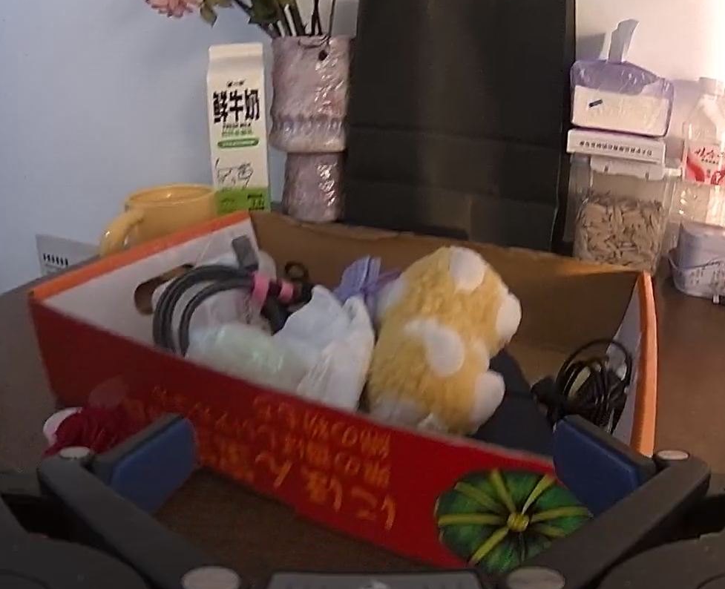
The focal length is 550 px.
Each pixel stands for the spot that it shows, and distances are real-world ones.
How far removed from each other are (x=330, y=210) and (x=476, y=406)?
52.1cm

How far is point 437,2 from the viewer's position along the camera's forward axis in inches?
22.10

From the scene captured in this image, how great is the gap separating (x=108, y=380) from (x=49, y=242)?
46.93 inches

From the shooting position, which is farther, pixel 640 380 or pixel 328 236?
pixel 328 236

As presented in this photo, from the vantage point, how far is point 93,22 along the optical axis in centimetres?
94.9

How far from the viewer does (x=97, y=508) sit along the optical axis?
0.068 meters

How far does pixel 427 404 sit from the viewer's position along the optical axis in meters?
0.225

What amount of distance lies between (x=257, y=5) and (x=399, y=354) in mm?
586

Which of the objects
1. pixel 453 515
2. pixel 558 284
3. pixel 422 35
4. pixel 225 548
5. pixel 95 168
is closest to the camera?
pixel 453 515

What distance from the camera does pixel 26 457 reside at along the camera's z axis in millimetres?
261

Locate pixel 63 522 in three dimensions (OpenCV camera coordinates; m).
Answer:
(-0.048, 0.036, 0.073)

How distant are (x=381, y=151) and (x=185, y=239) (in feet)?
1.027

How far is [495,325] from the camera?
260 millimetres

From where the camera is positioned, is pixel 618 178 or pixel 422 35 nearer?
pixel 618 178

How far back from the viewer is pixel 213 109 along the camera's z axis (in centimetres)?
64.4

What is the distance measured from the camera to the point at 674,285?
51.8 cm

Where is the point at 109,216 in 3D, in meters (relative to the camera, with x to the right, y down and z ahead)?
(-0.545, -0.165, 1.093)

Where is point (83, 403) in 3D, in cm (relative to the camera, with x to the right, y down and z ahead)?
(-16.6, 6.5, 29.4)

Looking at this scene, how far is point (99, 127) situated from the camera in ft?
3.362

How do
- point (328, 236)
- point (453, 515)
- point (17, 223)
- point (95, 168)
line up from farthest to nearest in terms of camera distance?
point (17, 223) > point (95, 168) > point (328, 236) > point (453, 515)

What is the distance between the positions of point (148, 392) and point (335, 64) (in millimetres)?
509

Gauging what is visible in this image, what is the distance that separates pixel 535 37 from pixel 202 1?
16.11 inches

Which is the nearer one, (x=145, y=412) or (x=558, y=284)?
(x=145, y=412)
